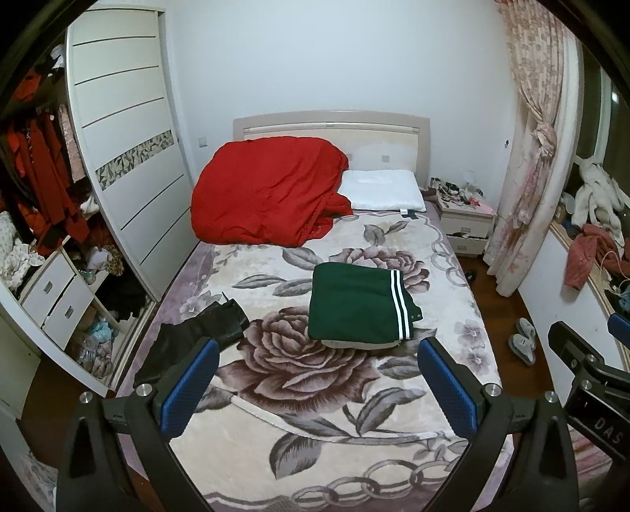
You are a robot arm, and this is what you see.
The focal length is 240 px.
Q1. Not the pixel distance, the real one: how far is the bed @ (393, 453) from the folded green garment @ (356, 304)? Tell me briefly.
A1. Roughly 42 centimeters.

Q2. Figure out whether the spot at (486, 400) or the folded green garment @ (356, 304) is nearer the camera. Answer in a sentence.
A2. The spot at (486, 400) is nearer the lens.

Q3. Find the distance between the spot at (118, 205) and the camera. Answer in a sentence.
A3. I'd say 108 centimeters.

Q4. What's the range from the camera to the bed @ (393, 453)? Tell me briefly.
A4. Somewhere near 46 centimeters.

Q5. Could you tell me how far apart the spot at (231, 337) and the spot at (342, 162) really are? Tell me briefly.
A5. Just about 116 centimeters.

